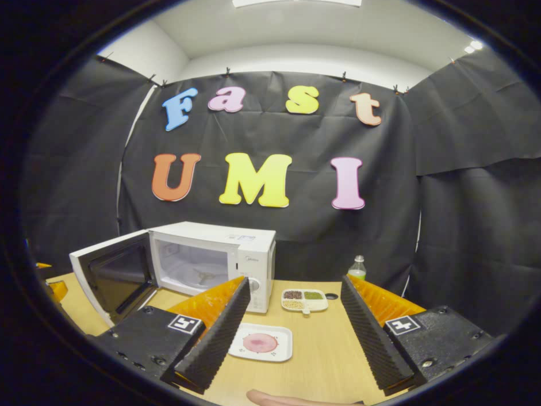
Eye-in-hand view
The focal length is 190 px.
<question>What's the range from the camera to the spot at pixel [175, 186]?
(A) 20.8 centimeters
(B) 91.9 centimeters
(C) 9.9 centimeters
(D) 43.7 centimeters</question>
<answer>B</answer>
<question>depth of the spot at pixel [180, 106]
(A) 60.8 centimeters
(B) 92.5 centimeters</question>
<answer>B</answer>
<question>Tell me the distance from the viewpoint to the spot at pixel [237, 137].
(A) 64.2 centimeters
(B) 93.1 centimeters</question>
<answer>B</answer>
<question>How far is the spot at pixel [431, 279] from me, looking through this camera?
(A) 57.5 centimeters
(B) 98.6 centimeters</question>
<answer>A</answer>
<question>camera to the spot at pixel [165, 243] distance pls
(A) 121.5 centimeters
(B) 55.8 centimeters</question>
<answer>B</answer>
<question>How far apart, point to point, are the spot at pixel [165, 243] and the spot at pixel [237, 137]?
(A) 69.8 centimeters
(B) 34.0 centimeters</question>
<answer>A</answer>
